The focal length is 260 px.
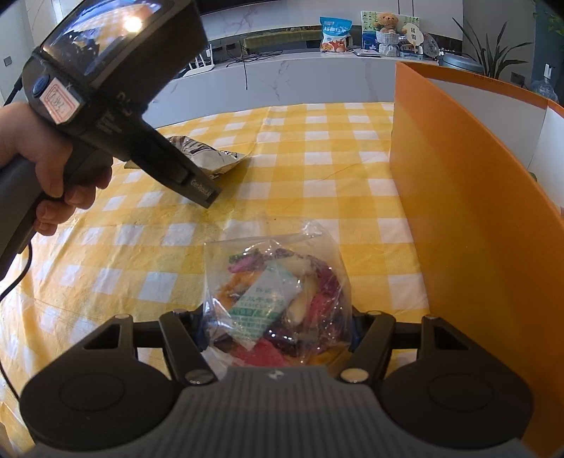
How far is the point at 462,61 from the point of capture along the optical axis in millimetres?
866

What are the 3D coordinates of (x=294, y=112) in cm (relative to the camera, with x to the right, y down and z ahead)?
(2.4, -18.2, 35.9)

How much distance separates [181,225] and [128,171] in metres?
0.18

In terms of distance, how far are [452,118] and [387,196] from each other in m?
0.12

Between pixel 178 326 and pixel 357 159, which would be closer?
pixel 178 326

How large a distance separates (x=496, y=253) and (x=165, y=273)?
0.20m

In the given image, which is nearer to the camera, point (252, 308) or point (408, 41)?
point (252, 308)

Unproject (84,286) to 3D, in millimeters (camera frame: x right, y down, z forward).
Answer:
(-176, 45, 190)

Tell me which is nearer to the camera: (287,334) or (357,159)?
(287,334)

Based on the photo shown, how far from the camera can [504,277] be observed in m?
0.07

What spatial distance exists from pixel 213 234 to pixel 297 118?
8.86 inches

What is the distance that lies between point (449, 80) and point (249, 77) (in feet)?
4.52

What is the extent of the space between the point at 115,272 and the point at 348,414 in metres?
0.22

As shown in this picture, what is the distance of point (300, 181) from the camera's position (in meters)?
0.24

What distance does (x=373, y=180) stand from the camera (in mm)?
229

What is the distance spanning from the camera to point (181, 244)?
0.680 feet

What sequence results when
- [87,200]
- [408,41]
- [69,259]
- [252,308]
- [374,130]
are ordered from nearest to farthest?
[252,308] → [87,200] → [69,259] → [374,130] → [408,41]

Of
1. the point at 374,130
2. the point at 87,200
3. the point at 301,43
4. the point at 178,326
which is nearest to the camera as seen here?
the point at 178,326

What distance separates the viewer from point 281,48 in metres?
1.33

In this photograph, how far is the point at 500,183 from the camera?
0.226 feet

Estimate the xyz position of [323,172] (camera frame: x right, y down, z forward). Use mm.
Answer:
(43, -61, 245)

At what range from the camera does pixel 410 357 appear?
0.11m

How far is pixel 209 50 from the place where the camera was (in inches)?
51.83
